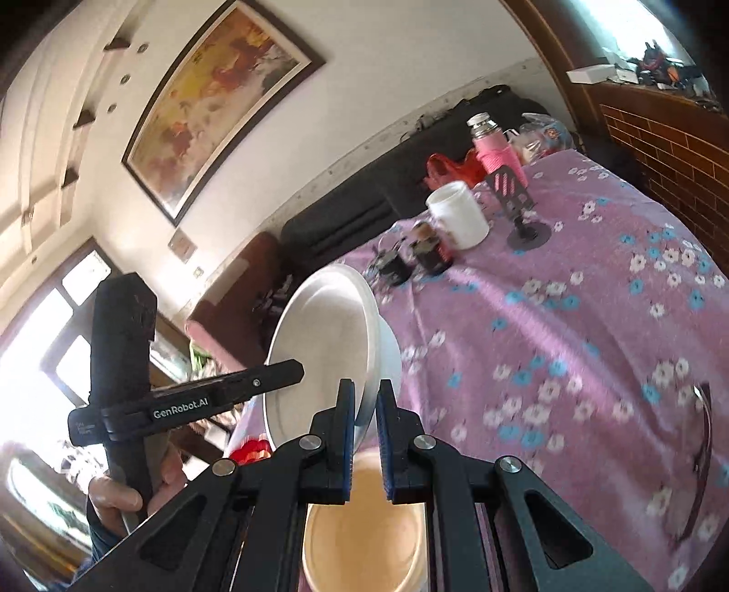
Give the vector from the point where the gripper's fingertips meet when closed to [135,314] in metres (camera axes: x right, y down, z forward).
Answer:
(-0.150, -0.036, 0.013)

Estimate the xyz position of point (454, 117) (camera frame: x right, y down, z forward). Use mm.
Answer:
(515, -1069, 1179)

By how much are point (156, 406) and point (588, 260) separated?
46.4cm

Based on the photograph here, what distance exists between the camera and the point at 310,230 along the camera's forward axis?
5.763 ft

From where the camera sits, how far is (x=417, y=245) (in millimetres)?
502

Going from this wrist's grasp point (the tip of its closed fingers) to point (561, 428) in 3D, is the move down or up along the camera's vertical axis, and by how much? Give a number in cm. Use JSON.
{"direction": "down", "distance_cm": 6.9}

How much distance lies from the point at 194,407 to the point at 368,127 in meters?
1.79

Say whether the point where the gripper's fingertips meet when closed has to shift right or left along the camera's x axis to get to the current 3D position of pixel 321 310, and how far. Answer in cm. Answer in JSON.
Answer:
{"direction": "left", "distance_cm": 3.0}

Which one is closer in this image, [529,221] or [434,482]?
[434,482]

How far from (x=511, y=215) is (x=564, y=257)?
0.11m

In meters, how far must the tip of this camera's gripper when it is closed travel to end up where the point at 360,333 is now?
0.06

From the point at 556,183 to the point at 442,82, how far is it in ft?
4.29

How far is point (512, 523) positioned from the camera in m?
0.04

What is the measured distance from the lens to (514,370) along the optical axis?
274 millimetres

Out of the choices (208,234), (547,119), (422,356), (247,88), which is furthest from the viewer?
(208,234)

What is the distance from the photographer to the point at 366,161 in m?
1.60

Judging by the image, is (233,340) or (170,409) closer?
(170,409)

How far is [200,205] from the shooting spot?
1.94 meters

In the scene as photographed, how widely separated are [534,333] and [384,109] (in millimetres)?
1643

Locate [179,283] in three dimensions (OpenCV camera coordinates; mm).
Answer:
(-1983, -344, 2603)

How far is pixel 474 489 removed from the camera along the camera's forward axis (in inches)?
2.41

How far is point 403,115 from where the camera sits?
1355mm

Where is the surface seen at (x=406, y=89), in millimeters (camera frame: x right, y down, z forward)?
(270, -1316, 1232)

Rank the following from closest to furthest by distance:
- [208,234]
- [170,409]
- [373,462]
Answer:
[170,409] < [373,462] < [208,234]

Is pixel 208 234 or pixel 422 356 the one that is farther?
pixel 208 234

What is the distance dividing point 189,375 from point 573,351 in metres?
3.56

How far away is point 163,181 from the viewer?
5.880 ft
